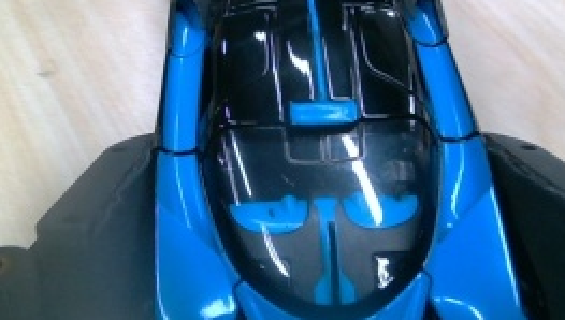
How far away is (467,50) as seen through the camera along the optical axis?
0.425 ft

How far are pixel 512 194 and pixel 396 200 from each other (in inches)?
0.80

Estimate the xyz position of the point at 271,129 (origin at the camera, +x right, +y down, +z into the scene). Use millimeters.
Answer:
(-2, -5, 75)

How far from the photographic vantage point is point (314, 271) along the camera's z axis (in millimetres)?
68

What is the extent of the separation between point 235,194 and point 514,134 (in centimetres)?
8.1

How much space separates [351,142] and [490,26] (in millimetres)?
85

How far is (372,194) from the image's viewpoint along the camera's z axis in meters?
0.072

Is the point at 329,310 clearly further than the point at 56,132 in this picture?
No

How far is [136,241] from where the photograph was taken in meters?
0.073

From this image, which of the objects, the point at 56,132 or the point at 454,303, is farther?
the point at 56,132

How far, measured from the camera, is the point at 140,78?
0.125 metres

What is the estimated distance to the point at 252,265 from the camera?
7.0cm

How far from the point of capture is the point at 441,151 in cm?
7.5

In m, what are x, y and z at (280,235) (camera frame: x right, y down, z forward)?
(0.000, 0.011, 0.070)

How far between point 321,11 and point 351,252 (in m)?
0.041

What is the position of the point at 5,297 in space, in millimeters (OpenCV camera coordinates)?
(-33, 16, 55)

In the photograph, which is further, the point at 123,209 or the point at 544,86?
the point at 544,86

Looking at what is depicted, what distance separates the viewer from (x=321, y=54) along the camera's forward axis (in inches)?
3.05

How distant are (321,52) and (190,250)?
3.8 cm

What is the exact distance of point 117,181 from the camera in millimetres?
72
